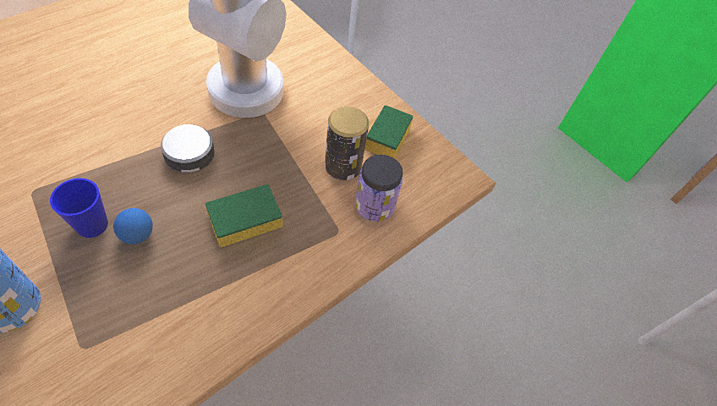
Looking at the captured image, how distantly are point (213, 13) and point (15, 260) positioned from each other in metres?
0.478

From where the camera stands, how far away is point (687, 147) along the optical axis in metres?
2.302

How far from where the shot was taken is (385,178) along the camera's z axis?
796 mm

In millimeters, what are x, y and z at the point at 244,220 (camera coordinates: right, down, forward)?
(-176, 27, 807)

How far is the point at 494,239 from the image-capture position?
1928mm

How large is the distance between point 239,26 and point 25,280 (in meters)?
0.473

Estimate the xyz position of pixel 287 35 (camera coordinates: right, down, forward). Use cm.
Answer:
(-15.3, -35.9, 111.4)

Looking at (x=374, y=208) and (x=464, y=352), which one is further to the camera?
(x=464, y=352)

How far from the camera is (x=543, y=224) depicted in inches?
78.31

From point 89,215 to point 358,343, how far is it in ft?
3.524

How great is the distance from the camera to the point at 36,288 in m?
0.735

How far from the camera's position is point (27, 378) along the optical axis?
2.234ft

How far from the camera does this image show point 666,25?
5.653 ft

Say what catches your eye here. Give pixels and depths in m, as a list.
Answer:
- can [346, 142]: 0.824 m
- cup [77, 201]: 0.794 m
- ball [133, 226]: 0.765 m
- jar [378, 188]: 0.792 m

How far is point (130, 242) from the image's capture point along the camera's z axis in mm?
776

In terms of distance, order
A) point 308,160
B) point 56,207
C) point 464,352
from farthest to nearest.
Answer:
point 464,352 > point 308,160 > point 56,207

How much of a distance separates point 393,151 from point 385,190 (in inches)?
5.87

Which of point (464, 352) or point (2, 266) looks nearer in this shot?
point (2, 266)
